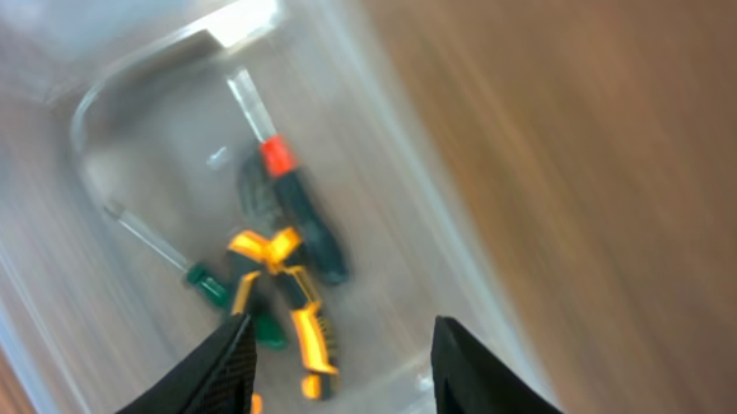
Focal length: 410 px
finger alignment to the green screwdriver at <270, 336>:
Left by 5 centimeters; down by 12 centimeters.
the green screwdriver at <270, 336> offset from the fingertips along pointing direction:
12 centimeters.
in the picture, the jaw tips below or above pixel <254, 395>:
Above.
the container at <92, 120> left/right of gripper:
Left.
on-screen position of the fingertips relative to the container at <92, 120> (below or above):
Below.
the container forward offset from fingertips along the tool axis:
18 centimeters.
